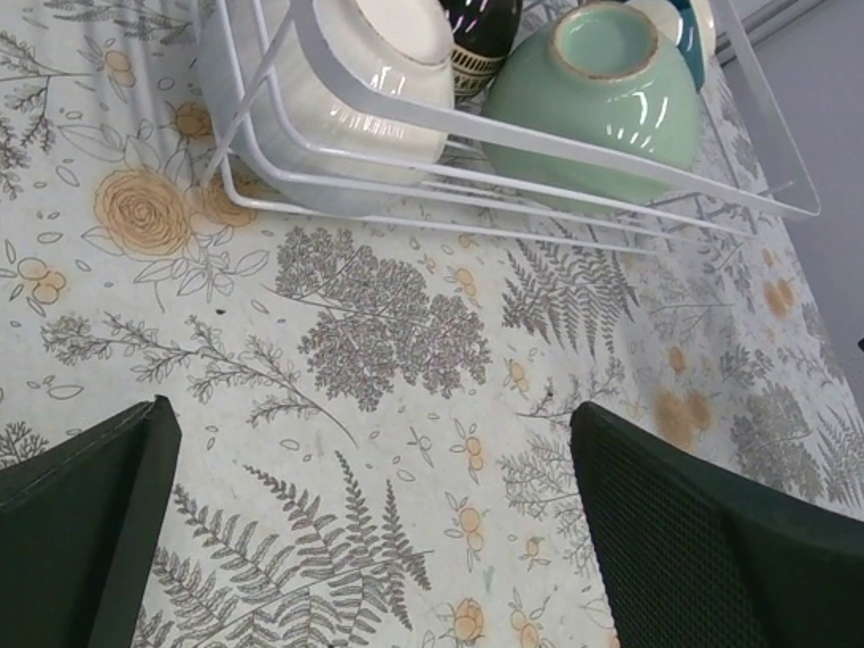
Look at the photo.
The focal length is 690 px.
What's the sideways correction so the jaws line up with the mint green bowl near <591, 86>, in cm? Right 10.4 cm
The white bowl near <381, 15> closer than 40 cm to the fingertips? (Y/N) Y
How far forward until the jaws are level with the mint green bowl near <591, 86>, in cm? 21.5 cm
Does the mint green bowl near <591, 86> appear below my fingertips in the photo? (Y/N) N
